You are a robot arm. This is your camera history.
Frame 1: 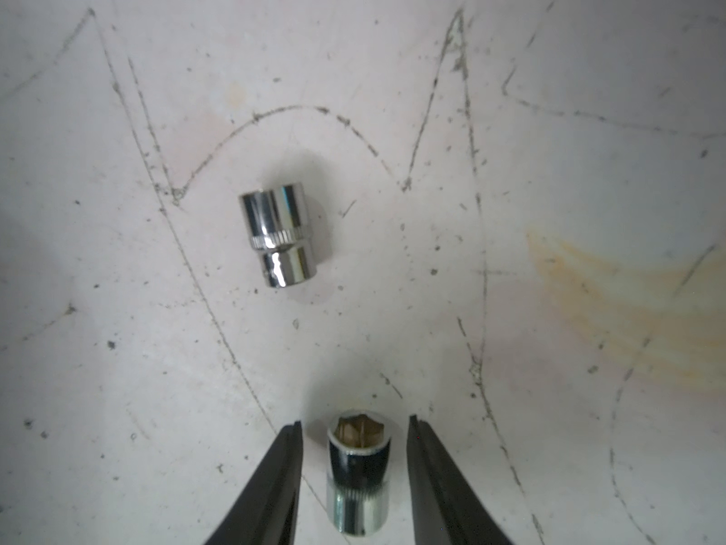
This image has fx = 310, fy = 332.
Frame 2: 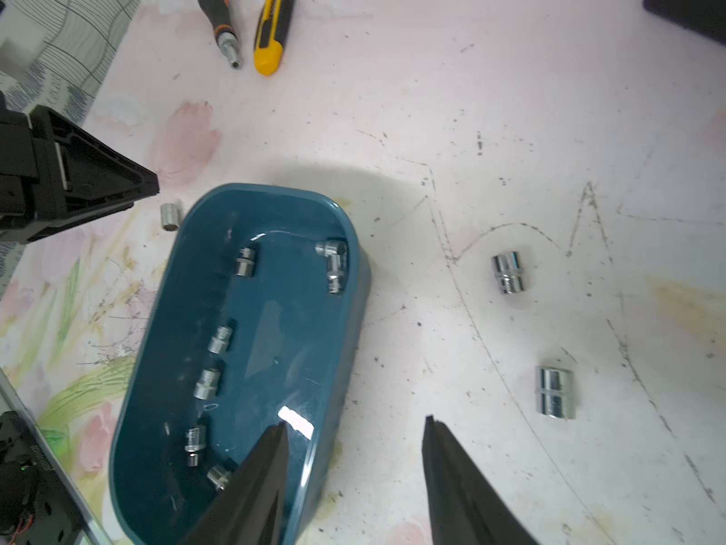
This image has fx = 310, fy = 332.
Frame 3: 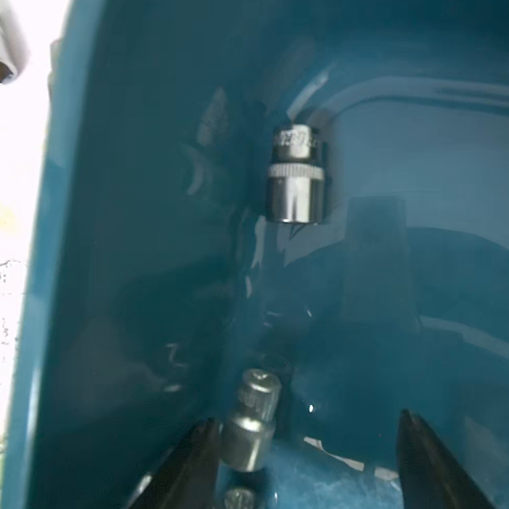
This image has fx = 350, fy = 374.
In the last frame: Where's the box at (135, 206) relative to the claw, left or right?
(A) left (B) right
(A) left
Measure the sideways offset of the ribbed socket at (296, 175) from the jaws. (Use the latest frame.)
Left 0.1 inches
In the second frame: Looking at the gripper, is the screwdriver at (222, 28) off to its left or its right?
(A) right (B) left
(B) left
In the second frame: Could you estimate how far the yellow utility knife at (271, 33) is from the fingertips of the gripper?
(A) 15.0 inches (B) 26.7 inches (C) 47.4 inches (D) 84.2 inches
(A) 15.0 inches
